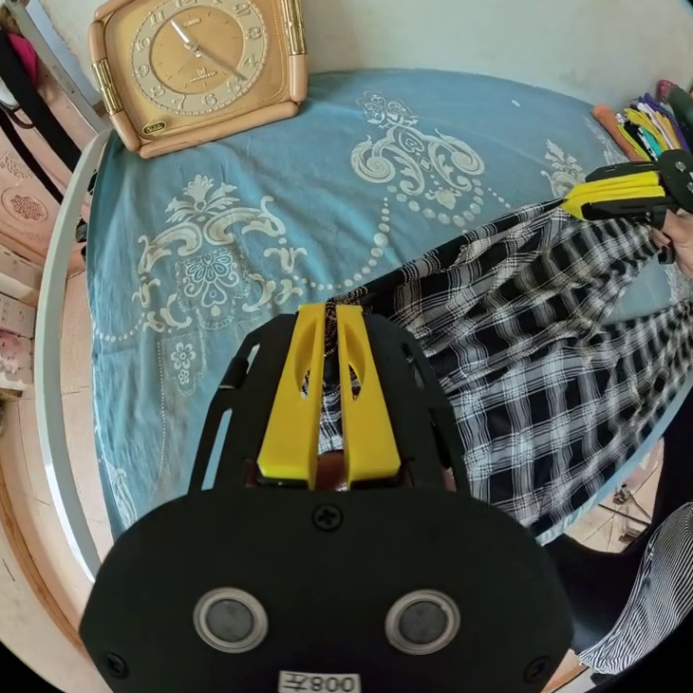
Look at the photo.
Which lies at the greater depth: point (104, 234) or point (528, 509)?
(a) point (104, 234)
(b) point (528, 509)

a

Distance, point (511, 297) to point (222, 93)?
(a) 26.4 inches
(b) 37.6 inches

a

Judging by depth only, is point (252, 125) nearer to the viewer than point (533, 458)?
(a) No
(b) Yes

a

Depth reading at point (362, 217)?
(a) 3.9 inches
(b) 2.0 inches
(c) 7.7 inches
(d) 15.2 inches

d

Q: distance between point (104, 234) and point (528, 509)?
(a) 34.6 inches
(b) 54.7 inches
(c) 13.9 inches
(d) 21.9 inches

a

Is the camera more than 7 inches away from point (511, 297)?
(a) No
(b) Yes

b

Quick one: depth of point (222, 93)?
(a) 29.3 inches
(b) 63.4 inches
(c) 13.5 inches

c

